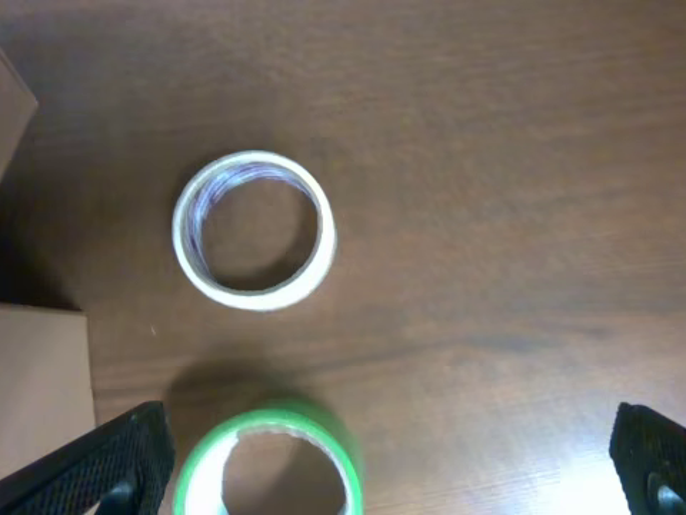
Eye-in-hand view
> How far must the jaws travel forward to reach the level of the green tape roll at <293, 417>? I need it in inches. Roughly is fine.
Close to 5 inches.
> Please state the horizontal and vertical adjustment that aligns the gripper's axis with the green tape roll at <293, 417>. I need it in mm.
Go 55 millimeters left and 109 millimeters down.
